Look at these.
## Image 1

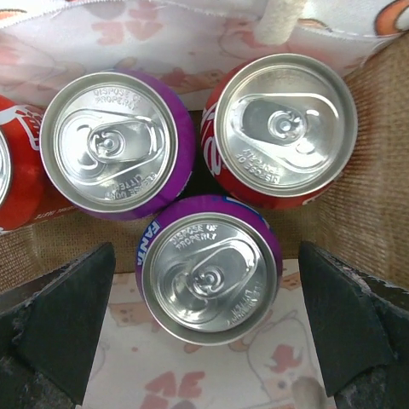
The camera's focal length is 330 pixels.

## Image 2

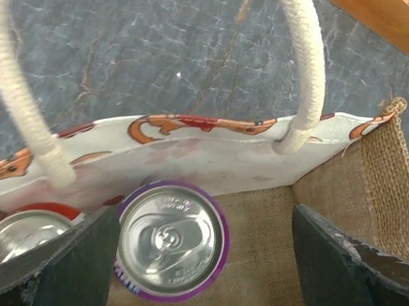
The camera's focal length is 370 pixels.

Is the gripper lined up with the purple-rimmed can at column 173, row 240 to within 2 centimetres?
No.
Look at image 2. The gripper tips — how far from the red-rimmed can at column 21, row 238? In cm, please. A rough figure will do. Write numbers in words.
Nine centimetres.
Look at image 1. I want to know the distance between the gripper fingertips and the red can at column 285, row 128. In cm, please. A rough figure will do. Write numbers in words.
Six centimetres.
